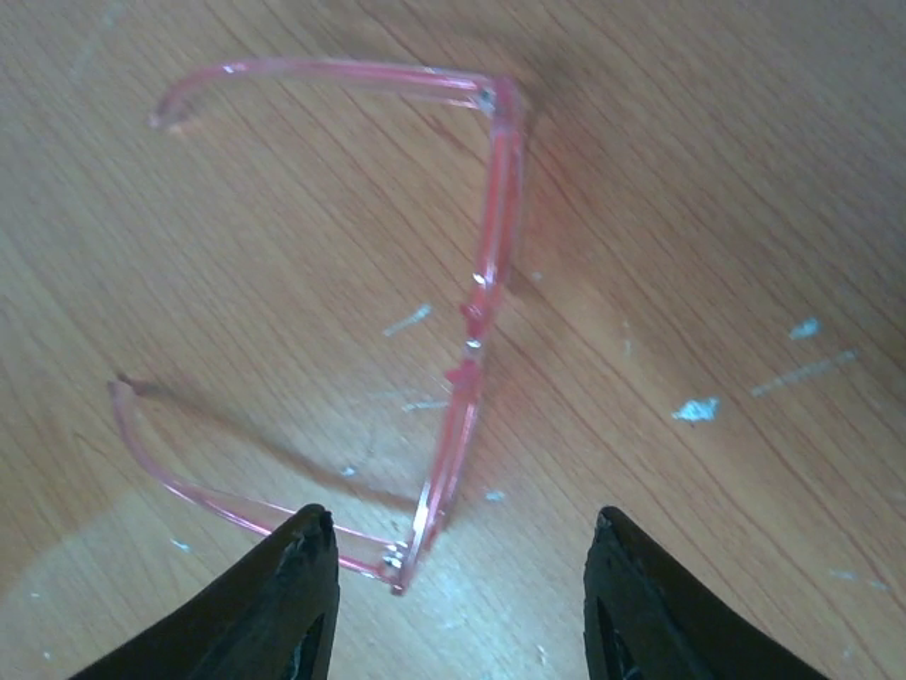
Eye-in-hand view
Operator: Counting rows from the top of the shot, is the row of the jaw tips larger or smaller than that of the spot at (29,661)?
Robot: Smaller.
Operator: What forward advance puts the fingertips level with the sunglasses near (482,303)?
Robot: ~100mm.
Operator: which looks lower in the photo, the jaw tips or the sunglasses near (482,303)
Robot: The jaw tips.
